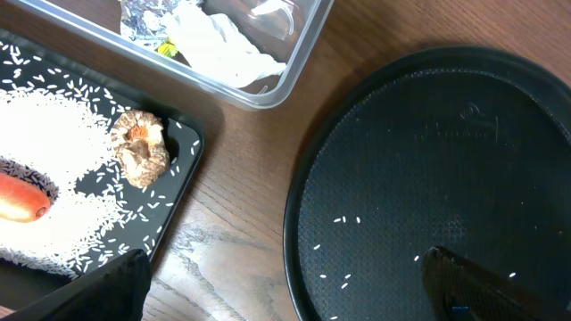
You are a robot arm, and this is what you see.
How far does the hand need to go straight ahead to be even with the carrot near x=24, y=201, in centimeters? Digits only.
11.9
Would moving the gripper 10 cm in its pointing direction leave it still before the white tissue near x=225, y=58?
Yes.
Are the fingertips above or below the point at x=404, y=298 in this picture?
Above.
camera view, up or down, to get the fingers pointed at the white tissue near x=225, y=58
up
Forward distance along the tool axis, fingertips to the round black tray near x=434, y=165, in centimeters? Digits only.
18.9
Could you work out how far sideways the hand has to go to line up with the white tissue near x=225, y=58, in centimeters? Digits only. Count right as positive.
-5.3
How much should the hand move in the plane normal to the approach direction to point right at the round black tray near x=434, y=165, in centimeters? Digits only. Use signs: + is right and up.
+14.8, -6.0
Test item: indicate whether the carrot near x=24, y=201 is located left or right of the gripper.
left
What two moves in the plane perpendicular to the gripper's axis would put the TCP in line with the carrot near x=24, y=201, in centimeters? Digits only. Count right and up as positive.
-20.9, -5.7
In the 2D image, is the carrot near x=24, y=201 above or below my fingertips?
Above.
